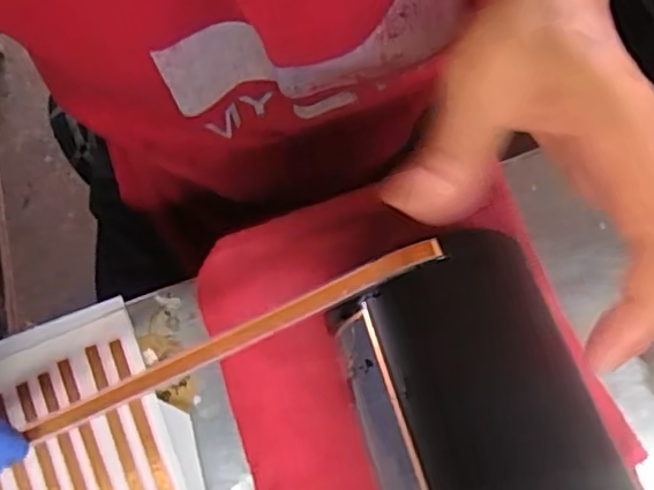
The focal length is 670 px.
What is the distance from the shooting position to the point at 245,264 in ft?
1.001

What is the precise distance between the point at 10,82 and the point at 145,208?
2.519 ft

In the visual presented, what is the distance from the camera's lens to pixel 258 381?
0.297 meters

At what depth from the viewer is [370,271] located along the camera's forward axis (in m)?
0.237

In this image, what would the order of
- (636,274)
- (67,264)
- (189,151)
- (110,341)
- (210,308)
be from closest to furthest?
(636,274) < (210,308) < (110,341) < (189,151) < (67,264)

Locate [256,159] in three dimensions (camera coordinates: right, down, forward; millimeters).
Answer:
(-45, -55, 427)

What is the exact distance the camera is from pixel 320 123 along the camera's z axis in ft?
1.388

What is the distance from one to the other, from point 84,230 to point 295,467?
2.791 ft

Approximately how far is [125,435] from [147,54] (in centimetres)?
18.2

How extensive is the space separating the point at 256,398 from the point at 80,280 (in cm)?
80.0

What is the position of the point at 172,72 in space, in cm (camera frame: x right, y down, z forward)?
(-7.4, -8.3, 31.3)

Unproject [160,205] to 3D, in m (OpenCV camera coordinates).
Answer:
(-0.118, -0.028, 0.472)

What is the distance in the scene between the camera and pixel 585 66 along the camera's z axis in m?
0.208

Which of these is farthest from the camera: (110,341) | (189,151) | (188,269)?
(188,269)

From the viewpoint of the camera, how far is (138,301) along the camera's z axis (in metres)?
0.346

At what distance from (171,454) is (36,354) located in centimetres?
8.3

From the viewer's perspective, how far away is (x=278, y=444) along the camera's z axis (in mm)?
292

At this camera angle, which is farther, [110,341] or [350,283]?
[110,341]

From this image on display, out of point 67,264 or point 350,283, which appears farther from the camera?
point 67,264

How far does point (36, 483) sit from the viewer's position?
0.326m

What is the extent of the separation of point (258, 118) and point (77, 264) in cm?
72.1

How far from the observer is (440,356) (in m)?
0.230
